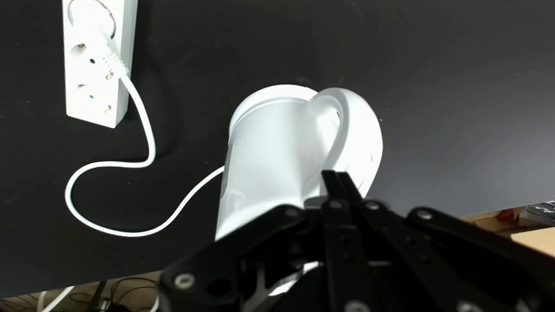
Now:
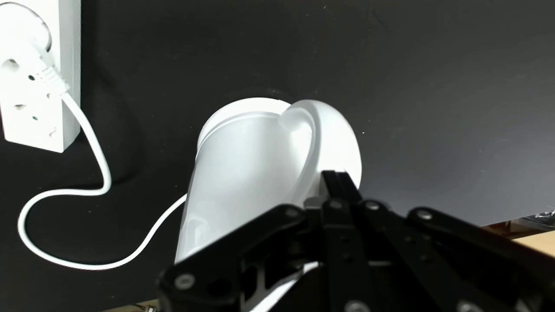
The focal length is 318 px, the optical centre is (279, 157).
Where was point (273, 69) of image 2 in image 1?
[303, 59]
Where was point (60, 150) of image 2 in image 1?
[113, 125]
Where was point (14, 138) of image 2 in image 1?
[75, 113]
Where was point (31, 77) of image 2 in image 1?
[92, 60]
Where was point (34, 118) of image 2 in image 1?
[91, 96]
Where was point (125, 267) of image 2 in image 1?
[157, 235]
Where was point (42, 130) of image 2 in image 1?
[97, 107]
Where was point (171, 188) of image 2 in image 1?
[204, 164]
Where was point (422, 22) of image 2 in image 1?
[442, 19]
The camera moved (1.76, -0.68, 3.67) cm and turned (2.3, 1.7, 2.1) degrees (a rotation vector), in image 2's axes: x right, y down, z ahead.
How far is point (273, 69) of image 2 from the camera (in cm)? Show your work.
In image 1: (303, 59)
Lens distortion: small
Corrected for the turn = (303, 59) rotated by (-2.3, -1.7, -2.1) degrees = (290, 72)
Parallax in x = 290 − 273 = 17 px
Pixels from centre = 290 − 279 = 11 px
Depth = (focal length × move right − pixels from centre × move ahead) / parallax = (318 × 1.76 − 11 × 3.67) / 17 = (559.68 − 40.37) / 17 = 519.31 / 17 = 30.5 cm
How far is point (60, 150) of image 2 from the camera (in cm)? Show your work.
In image 1: (113, 125)
Lens distortion: small
Corrected for the turn = (113, 125) rotated by (-2.3, -1.7, -2.1) degrees = (100, 144)
Parallax in x = 100 − 60 = 40 px
Pixels from centre = 100 − 279 = -179 px
Depth = (focal length × move right − pixels from centre × move ahead) / parallax = (318 × 1.76 − (-179) × 3.67) / 40 = (559.68 − (-656.93)) / 40 = 1216.61 / 40 = 30.4 cm
